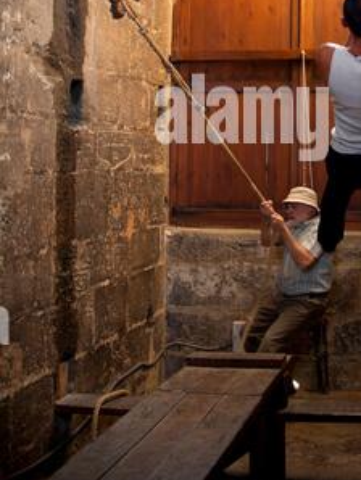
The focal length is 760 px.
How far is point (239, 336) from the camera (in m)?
5.695
